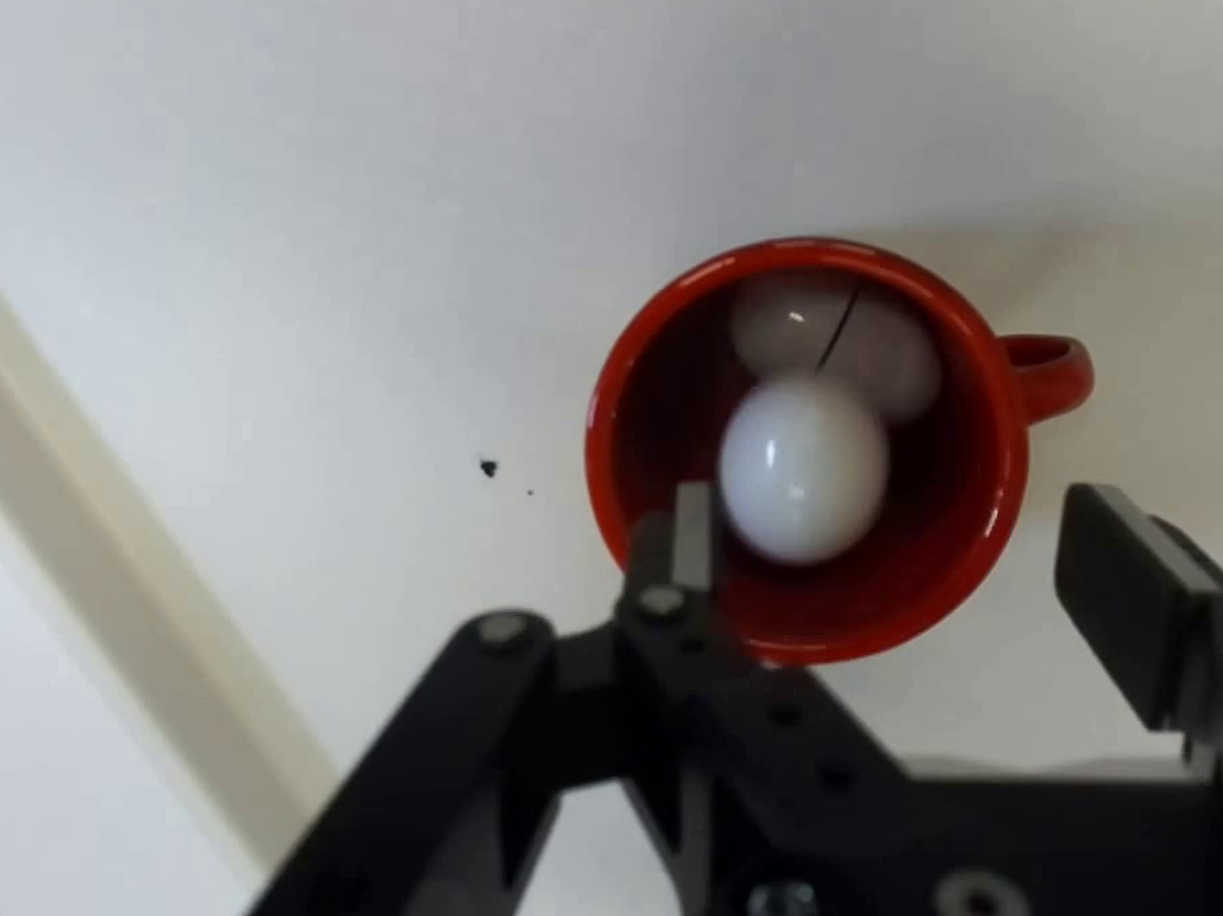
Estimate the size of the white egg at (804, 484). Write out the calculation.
Physical span ≈ 4.3 cm
Opposite edges: (804, 376), (804, 564)
Span in the image = 564 − 376 = 188 px
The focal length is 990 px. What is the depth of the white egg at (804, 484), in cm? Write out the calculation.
Depth = focal length × physical span / span in the image = 990 × 4.3 / 188 = 22.6 cm
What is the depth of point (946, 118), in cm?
25.7
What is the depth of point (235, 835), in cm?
32.1
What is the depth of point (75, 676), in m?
0.330
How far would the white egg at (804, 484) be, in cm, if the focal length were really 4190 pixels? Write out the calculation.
Depth = focal length × physical span / span in the image = 4190 × 4.3 / 188 = 95.8 cm
